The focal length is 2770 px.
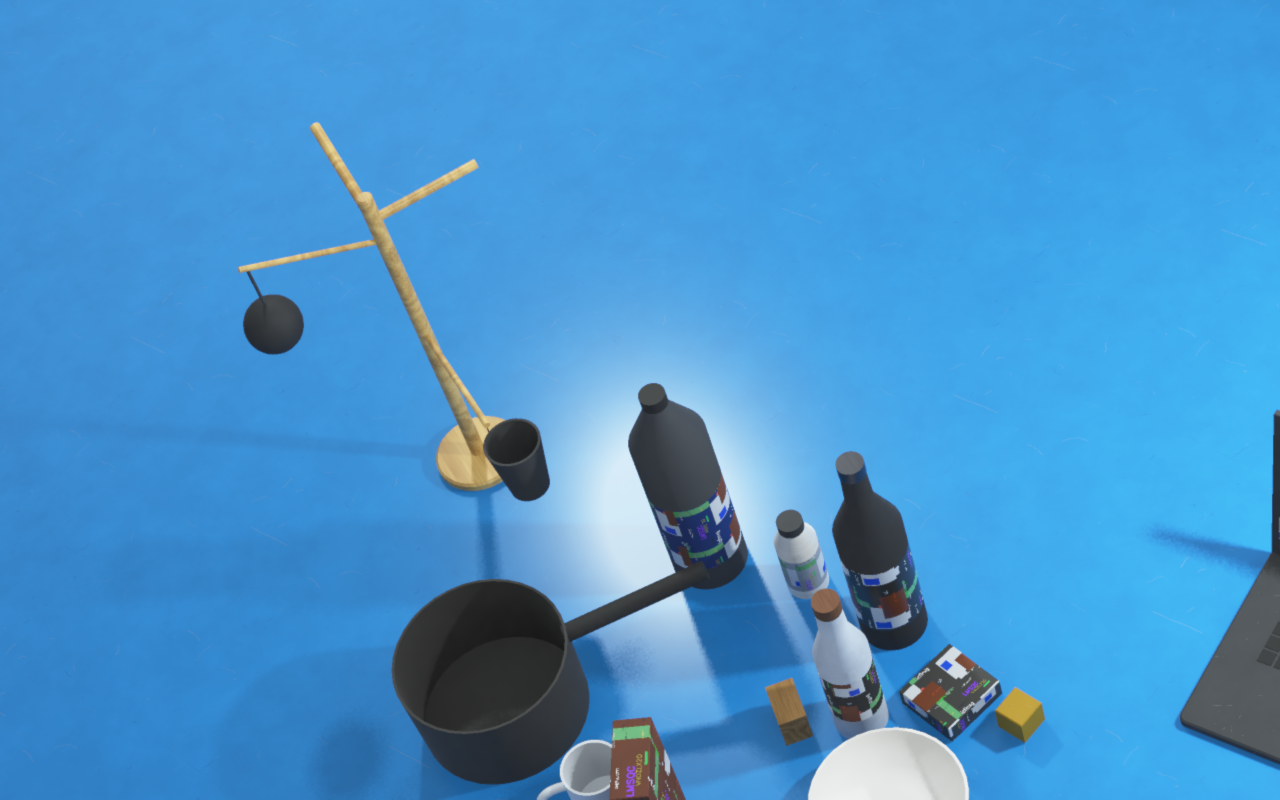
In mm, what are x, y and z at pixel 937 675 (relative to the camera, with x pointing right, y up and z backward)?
(322, -298, -2999)

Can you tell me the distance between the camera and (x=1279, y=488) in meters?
2.941

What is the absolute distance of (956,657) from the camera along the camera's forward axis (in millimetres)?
3007

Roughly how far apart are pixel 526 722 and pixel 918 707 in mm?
422

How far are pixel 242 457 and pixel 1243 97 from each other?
4.333 ft

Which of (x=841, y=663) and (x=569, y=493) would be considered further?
(x=569, y=493)

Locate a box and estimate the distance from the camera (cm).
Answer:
(950, 692), 298.2 cm

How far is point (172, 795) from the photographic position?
10.371 feet

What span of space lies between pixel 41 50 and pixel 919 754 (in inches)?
71.00

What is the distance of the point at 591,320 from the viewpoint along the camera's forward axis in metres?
3.458

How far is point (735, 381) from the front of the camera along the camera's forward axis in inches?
131.75

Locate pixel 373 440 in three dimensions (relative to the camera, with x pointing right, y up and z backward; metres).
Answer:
(-0.328, -0.050, -3.418)

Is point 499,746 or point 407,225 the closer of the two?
point 499,746

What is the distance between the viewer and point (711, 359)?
132.91 inches

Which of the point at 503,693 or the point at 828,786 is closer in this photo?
the point at 828,786

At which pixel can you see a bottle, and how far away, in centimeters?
(877,561), 292.9 centimeters

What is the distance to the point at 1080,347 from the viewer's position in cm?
326.1

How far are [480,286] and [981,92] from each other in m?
0.686

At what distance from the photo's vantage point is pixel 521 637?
3182 mm
